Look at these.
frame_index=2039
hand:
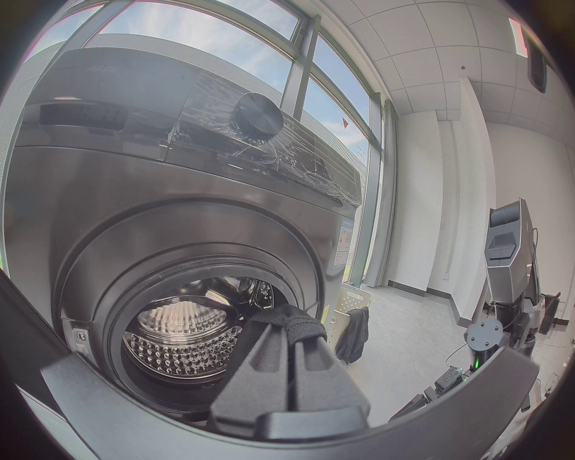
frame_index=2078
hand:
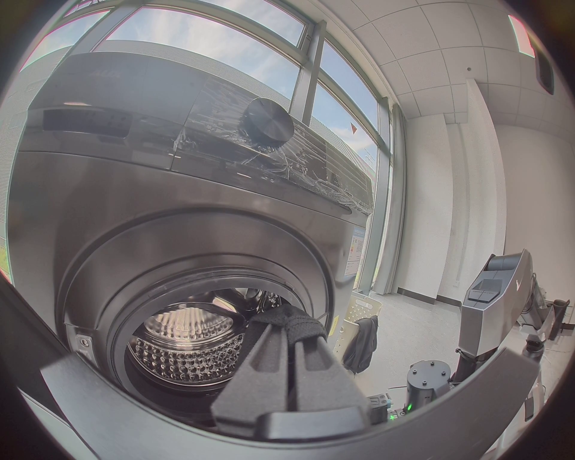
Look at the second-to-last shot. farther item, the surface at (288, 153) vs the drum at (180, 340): drum at (180, 340)
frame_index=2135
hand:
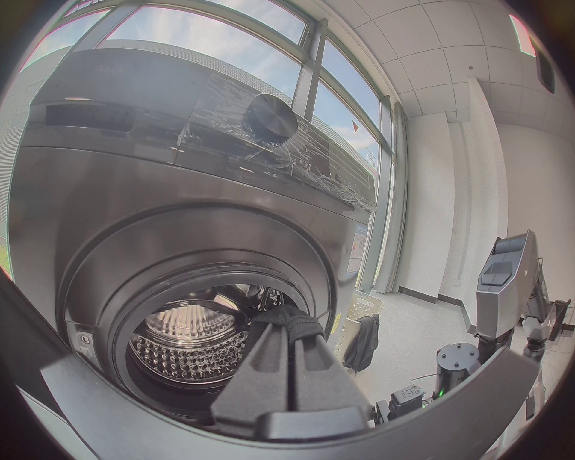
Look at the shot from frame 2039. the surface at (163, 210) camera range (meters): 0.127
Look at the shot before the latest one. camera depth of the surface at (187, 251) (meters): 0.142
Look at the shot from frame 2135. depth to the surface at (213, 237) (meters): 0.156
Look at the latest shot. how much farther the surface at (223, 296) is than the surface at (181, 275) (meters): 0.319
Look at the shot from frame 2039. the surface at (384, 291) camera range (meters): 1.763
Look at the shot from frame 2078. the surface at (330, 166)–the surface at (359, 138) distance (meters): 1.628
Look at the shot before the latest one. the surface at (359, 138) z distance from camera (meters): 1.426
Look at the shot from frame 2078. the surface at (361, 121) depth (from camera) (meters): 1.359
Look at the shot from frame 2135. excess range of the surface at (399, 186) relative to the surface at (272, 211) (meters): 1.546
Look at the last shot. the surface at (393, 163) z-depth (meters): 1.791
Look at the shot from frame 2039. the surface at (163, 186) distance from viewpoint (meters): 0.121
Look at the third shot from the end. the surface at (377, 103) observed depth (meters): 1.684
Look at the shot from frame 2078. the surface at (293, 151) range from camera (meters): 0.191
